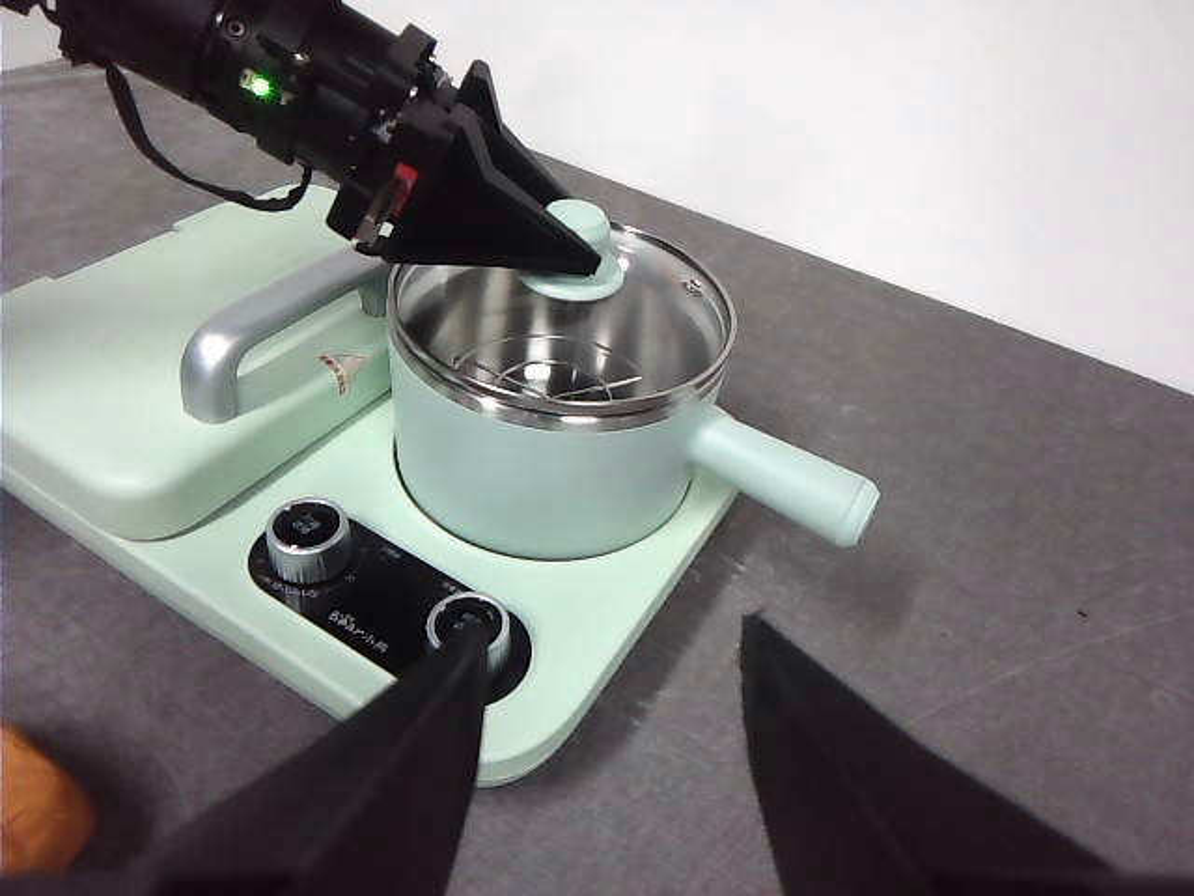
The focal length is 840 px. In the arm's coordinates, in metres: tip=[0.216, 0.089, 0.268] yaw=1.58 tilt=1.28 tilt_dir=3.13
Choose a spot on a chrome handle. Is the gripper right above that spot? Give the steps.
Chrome handle: pixel (243, 325)
Where the gripper would land: below the picture
Gap right in the picture ≈ -0.154 m
Gap up in the picture ≈ 0.243 m
Picture right, in the arm's axes = (cos(yaw), sin(yaw)) = (cos(1.58), sin(1.58)) = (-0.009, 1.000)
Picture up, in the arm's axes = (-sin(yaw), cos(yaw)) = (-1.000, -0.009)
Move = gap right * picture right + gap up * picture up = -0.154 * (-0.009, 1.000) + 0.243 * (-1.000, -0.009) = (-0.242, -0.156) m
Goal = tip + move = (0.216, 0.089) + (-0.242, -0.156) = (-0.026, -0.067) m
Distance to move = sqrt((-0.242)^2 + (-0.156)^2) = 0.288 m
Lined up (within 0.02 m)? 0.288 >= 0.02, so no
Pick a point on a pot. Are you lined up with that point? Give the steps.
Pot: pixel (556, 419)
Where the gripper would land: below the picture
Gap right in the picture ≈ -0.014 m
Gap up in the picture ≈ 0.186 m
Picture right, in the arm's axes = (cos(yaw), sin(yaw)) = (cos(1.58), sin(1.58)) = (-0.009, 1.000)
Picture up, in the arm's axes = (-sin(yaw), cos(yaw)) = (-1.000, -0.009)
Move = gap right * picture right + gap up * picture up = -0.014 * (-0.009, 1.000) + 0.186 * (-1.000, -0.009) = (-0.186, -0.016) m
Goal = tip + move = (0.216, 0.089) + (-0.186, -0.016) = (0.030, 0.073) m
Distance to move = sqrt((-0.186)^2 + (-0.016)^2) = 0.187 m
Lined up (within 0.02 m)? 0.187 >= 0.02, so no
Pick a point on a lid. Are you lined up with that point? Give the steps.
Lid: pixel (607, 350)
Where the gripper would land: below the picture
Gap right in the picture ≈ 0.008 m
Gap up in the picture ≈ 0.288 m
Picture right, in the arm's axes = (cos(yaw), sin(yaw)) = (cos(1.58), sin(1.58)) = (-0.009, 1.000)
Picture up, in the arm's axes = (-sin(yaw), cos(yaw)) = (-1.000, -0.009)
Move = gap right * picture right + gap up * picture up = 0.008 * (-0.009, 1.000) + 0.288 * (-1.000, -0.009) = (-0.288, 0.005) m
Goal = tip + move = (0.216, 0.089) + (-0.288, 0.005) = (-0.072, 0.094) m
Distance to move = sqrt((-0.288)^2 + 0.005^2) = 0.288 m
Lined up (within 0.02 m)? 0.288 >= 0.02, so no
